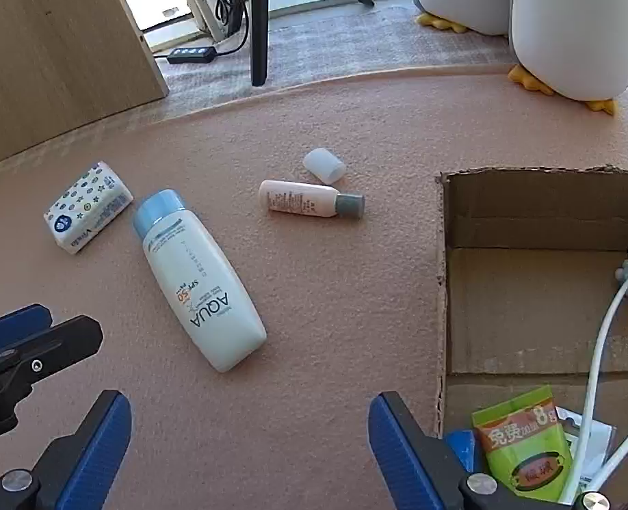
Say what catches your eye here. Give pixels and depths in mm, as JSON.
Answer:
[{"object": "green tube", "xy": [519, 449], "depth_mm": 169}]

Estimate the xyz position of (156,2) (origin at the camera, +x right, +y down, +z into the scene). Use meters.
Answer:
(-0.196, -0.347, 0.467)

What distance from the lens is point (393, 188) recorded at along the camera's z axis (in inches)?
11.47

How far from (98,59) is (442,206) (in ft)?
1.322

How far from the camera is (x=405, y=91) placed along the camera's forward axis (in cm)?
34.6

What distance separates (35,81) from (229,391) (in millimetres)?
436

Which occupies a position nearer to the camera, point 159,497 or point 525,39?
point 159,497

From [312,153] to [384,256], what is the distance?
0.100 meters

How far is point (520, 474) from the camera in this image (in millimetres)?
161

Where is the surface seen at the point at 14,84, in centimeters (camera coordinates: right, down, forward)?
(-35.5, -22.2, 39.2)

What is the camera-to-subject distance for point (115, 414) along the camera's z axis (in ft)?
0.308

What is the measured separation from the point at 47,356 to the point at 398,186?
0.240m

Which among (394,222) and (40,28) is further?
(40,28)

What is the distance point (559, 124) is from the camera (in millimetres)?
295

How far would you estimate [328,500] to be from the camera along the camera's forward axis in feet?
0.628

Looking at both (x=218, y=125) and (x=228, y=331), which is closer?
(x=228, y=331)

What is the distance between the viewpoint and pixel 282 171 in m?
0.323

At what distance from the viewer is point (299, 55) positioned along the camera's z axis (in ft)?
1.375
